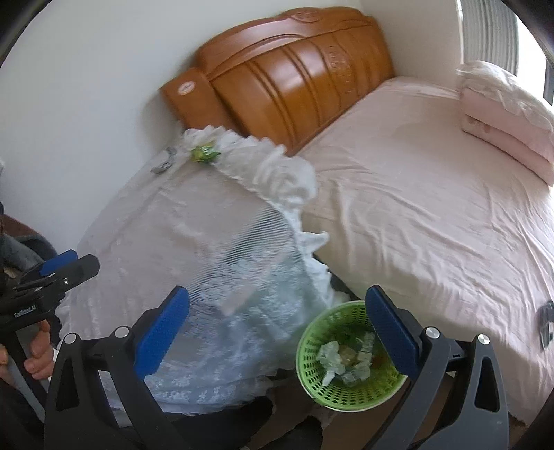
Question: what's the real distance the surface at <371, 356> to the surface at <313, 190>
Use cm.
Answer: 50.7 cm

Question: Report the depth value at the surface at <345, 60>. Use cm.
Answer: 77.2 cm

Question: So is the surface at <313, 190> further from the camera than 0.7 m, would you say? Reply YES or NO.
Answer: NO

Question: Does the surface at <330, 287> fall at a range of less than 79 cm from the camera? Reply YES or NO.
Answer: YES

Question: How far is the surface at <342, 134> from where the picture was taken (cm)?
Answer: 82.8 cm

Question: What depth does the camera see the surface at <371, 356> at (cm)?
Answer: 49.4 cm

